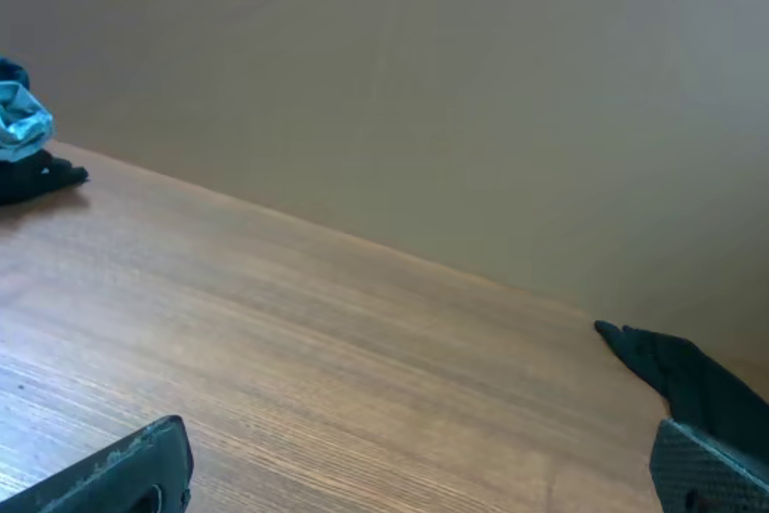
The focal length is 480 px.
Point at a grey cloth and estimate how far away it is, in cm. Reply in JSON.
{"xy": [8, 120], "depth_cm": 48.2}
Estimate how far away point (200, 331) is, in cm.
39.7
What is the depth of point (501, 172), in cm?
57.9
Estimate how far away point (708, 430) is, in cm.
43.8
